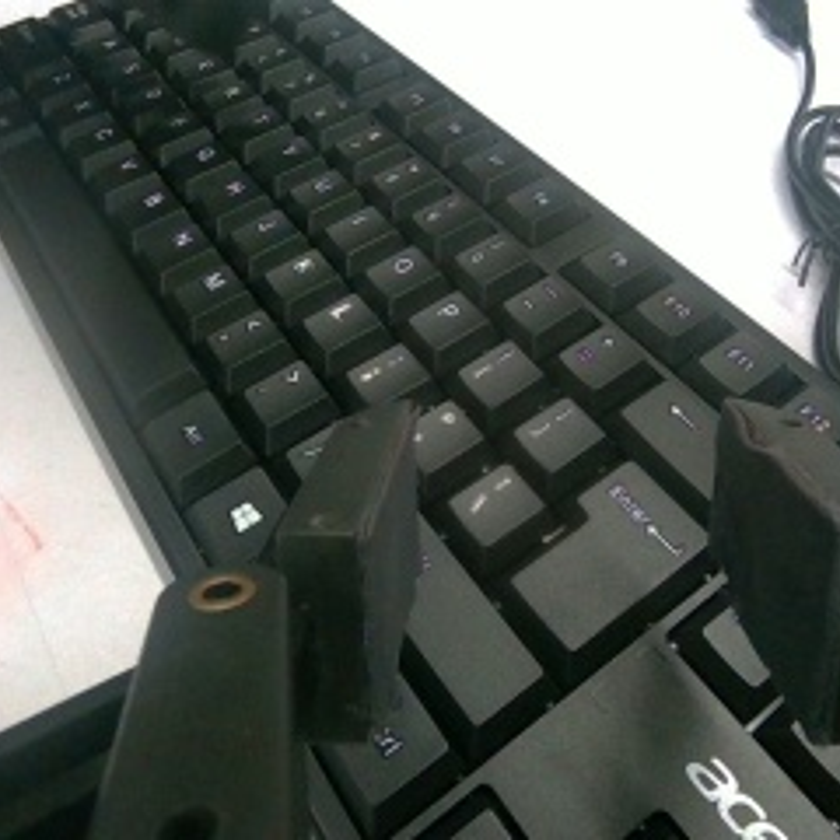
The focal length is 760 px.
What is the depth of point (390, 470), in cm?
8.5
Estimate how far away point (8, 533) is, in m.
0.162
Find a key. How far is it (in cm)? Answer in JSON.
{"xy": [470, 670], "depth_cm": 12.4}
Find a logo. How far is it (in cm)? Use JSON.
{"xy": [715, 782], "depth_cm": 11.6}
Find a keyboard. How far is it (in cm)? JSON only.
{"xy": [302, 253], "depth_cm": 18.0}
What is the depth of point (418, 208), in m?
0.193
